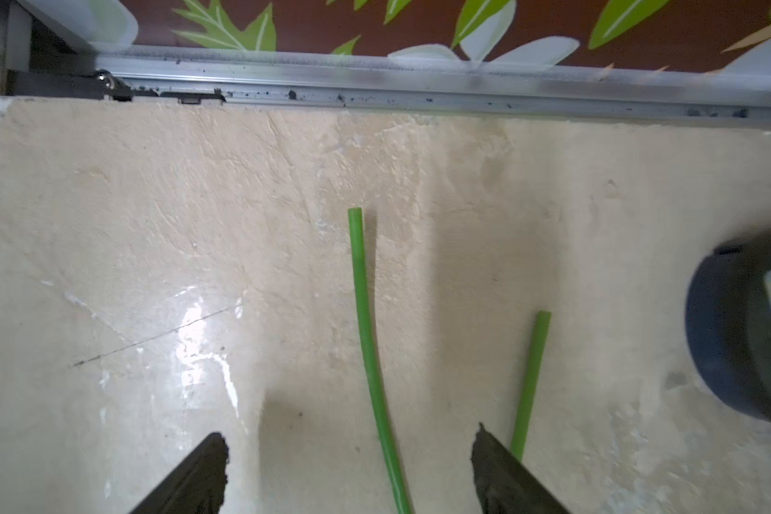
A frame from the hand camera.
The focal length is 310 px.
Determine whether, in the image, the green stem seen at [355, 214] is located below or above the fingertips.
Above.

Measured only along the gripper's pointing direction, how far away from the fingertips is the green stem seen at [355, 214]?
~60 mm.

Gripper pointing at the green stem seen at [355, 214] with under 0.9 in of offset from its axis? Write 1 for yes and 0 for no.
0

